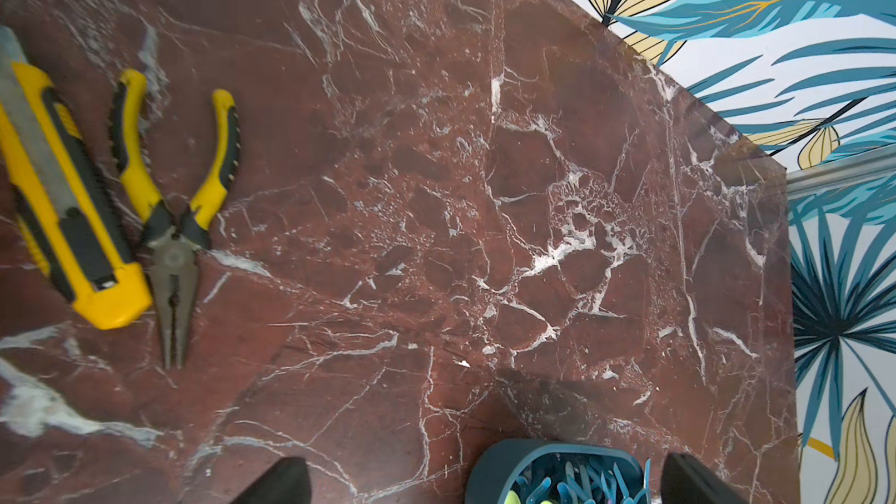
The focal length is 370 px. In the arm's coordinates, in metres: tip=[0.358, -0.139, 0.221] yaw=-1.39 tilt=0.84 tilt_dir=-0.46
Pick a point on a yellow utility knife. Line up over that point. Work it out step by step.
Yellow utility knife: at (69, 222)
Going straight down, the gripper lands at: (325, 380)
Gap right in the picture: about -0.133 m
Gap up in the picture: about 0.085 m
Picture right, in the arm's axes = (cos(yaw), sin(yaw)) = (cos(-1.39), sin(-1.39)) = (0.180, -0.984)
Picture up, in the arm's axes = (-sin(yaw), cos(yaw)) = (0.984, 0.180)
Move = gap right * picture right + gap up * picture up = -0.133 * (0.180, -0.984) + 0.085 * (0.984, 0.180) = (0.060, 0.146) m
Goal = tip + move = (0.358, -0.139) + (0.060, 0.146) = (0.418, 0.007) m
Length of the move = sqrt(0.060^2 + 0.146^2) = 0.158 m
Already lined up (within 0.02 m)? 0.158 >= 0.02, so no
